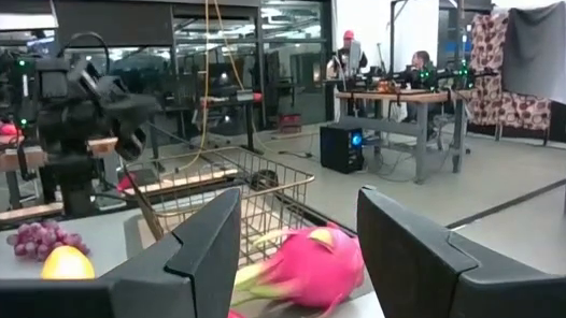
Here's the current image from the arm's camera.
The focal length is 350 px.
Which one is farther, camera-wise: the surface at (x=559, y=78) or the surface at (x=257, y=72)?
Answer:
the surface at (x=257, y=72)
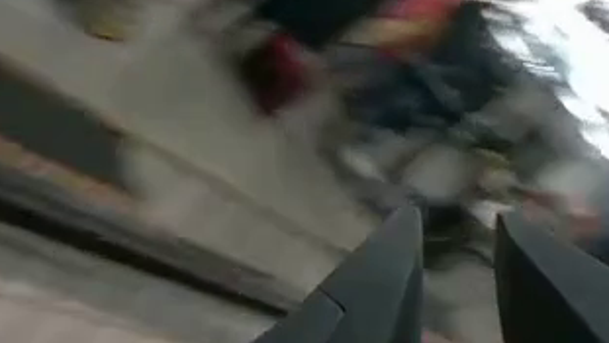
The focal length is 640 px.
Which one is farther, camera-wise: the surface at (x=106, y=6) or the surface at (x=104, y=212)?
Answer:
the surface at (x=106, y=6)
